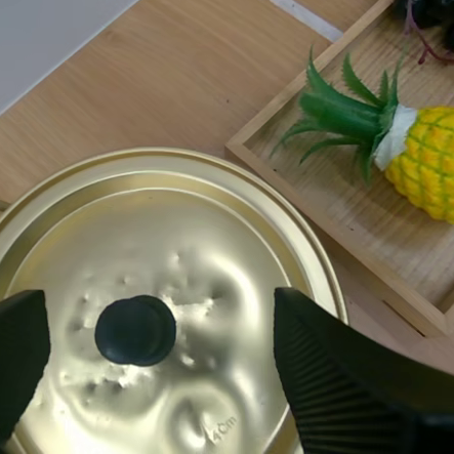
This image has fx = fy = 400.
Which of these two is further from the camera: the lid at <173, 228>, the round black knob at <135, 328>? the lid
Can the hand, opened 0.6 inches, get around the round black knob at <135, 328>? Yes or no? no
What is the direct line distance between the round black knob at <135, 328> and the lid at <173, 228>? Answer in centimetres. 5.4 centimetres
